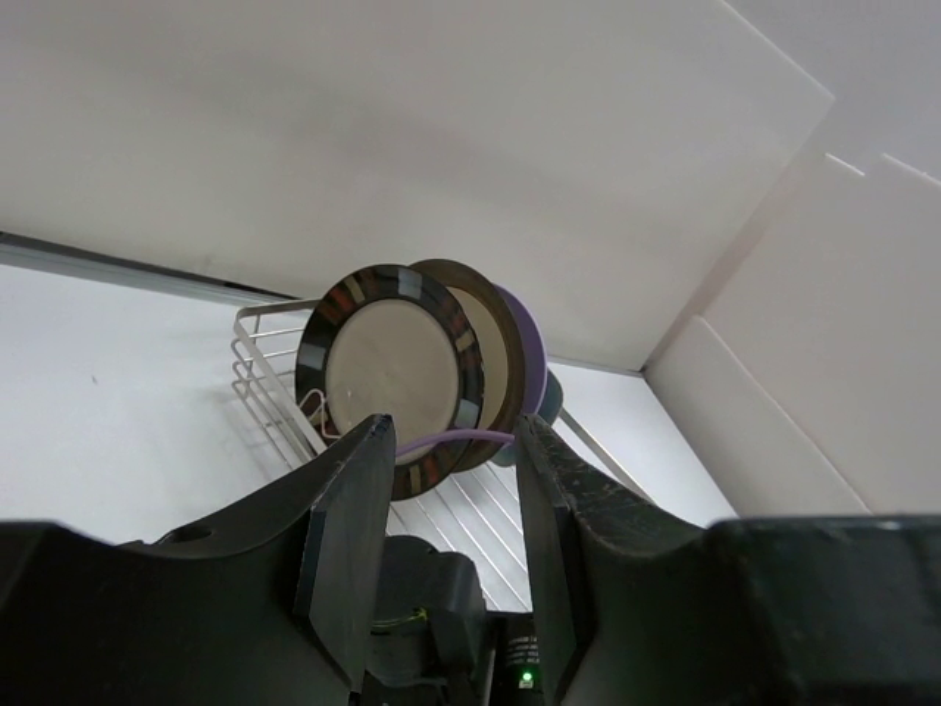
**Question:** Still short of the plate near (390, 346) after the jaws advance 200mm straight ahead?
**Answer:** yes

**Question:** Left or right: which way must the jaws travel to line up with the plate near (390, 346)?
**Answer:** Going by the photo, left.

